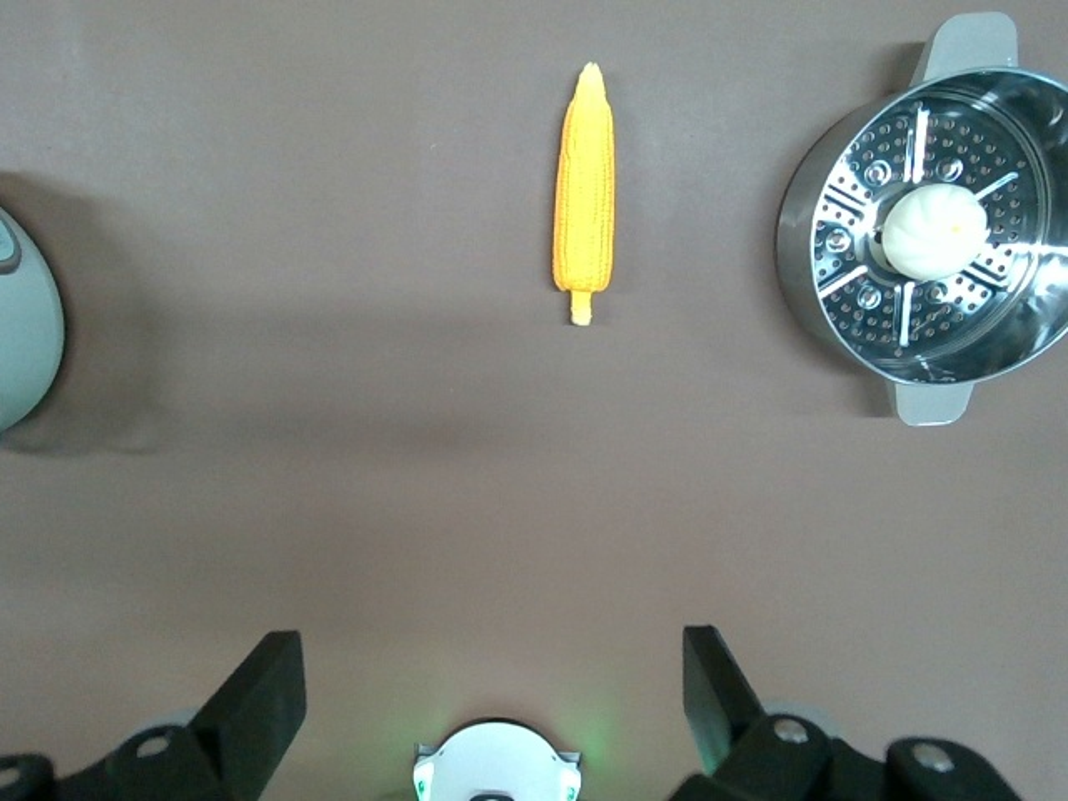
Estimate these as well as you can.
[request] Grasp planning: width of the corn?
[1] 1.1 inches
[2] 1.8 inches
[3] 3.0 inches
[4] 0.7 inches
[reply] 2
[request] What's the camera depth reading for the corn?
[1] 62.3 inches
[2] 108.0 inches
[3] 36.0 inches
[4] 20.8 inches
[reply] 4
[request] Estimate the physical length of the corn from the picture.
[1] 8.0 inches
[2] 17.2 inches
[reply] 1
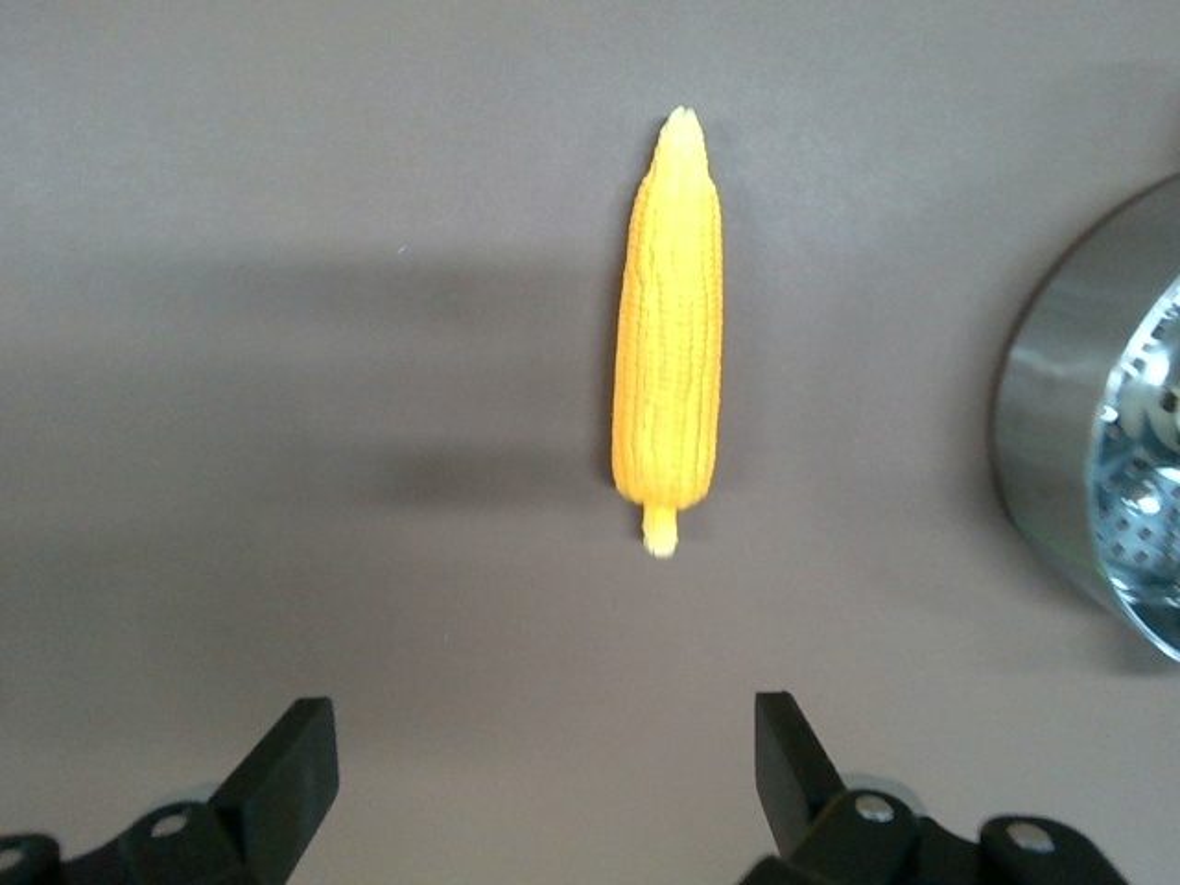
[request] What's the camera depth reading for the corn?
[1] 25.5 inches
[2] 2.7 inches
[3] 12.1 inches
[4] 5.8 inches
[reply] 3
